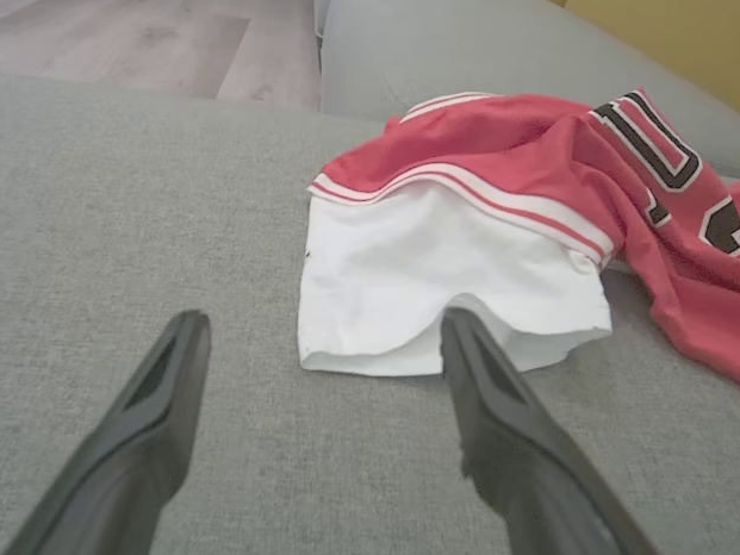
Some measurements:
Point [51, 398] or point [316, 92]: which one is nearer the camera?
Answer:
point [51, 398]
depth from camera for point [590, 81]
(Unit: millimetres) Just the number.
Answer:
745
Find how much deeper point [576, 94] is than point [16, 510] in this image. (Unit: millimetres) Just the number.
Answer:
540
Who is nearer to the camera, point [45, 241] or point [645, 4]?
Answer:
point [45, 241]
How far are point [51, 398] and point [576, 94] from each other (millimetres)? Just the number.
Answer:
665
